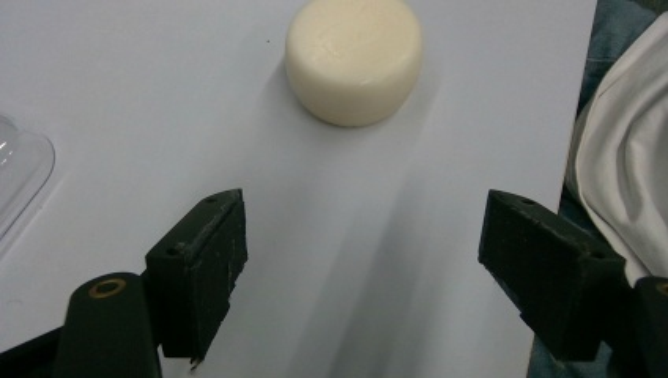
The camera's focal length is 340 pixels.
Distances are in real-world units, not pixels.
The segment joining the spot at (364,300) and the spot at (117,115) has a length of 0.167 m.
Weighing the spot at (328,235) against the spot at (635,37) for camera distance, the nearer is the spot at (328,235).
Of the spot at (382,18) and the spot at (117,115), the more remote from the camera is the spot at (117,115).
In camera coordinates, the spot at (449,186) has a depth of 0.170 m.
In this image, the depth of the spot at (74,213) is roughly 0.172 m.
